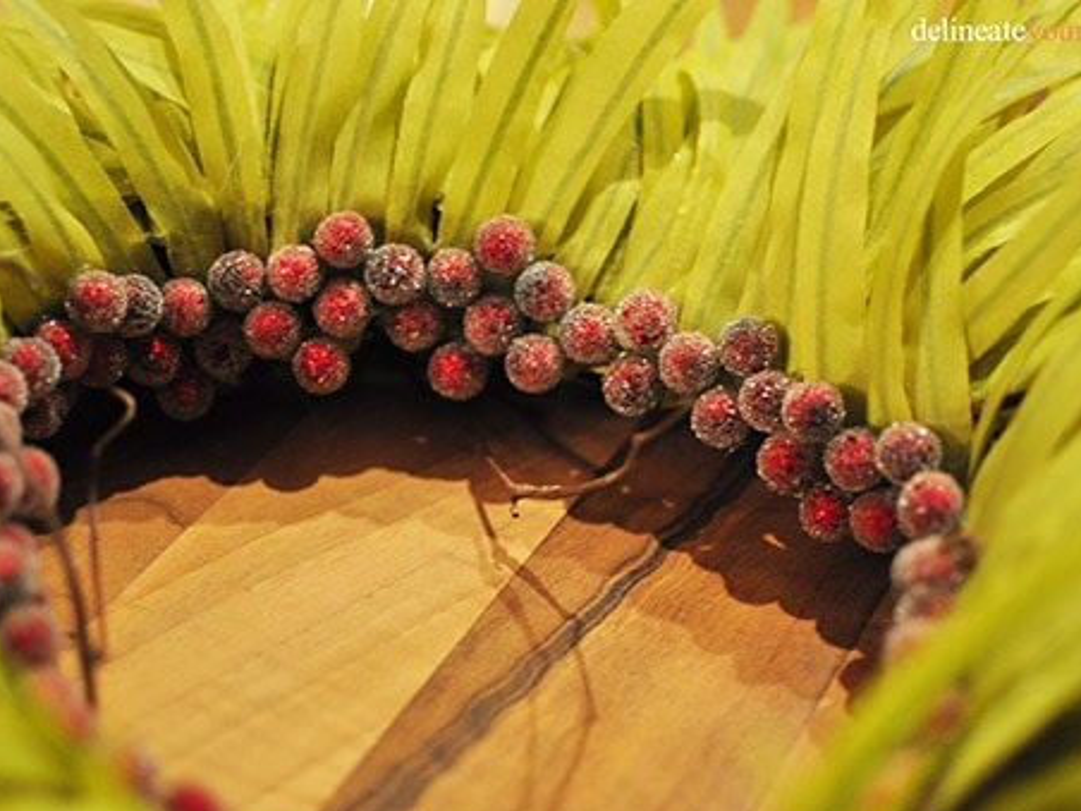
[INFO] the brown branch at (594, 482) physical width (cm): 0.2
[INFO] distance the brown branch at (594, 482) to the berry garland at (460, 369) (cm): 4.0
